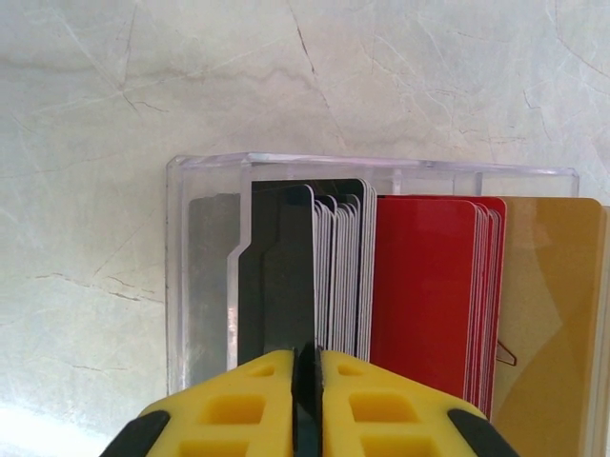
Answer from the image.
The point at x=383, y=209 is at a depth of 11.9 cm.
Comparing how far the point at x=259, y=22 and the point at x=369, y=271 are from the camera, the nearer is the point at x=369, y=271.
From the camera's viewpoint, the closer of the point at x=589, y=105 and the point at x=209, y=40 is the point at x=209, y=40.
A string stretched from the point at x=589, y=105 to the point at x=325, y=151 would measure 16.3 cm.
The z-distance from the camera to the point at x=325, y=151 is 15.2 cm.
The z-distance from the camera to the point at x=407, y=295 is 11.3 cm.
